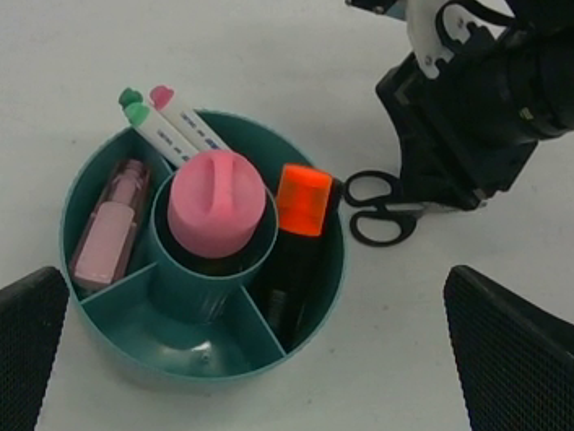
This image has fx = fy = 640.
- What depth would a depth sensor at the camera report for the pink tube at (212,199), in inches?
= 10.4
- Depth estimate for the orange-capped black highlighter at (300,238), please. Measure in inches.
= 13.1
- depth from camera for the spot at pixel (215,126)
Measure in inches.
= 14.3
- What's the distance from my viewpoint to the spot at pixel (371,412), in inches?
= 16.1
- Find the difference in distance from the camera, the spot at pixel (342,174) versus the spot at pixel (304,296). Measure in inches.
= 4.8
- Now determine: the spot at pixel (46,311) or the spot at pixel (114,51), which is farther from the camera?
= spot at pixel (114,51)
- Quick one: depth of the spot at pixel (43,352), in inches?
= 5.3
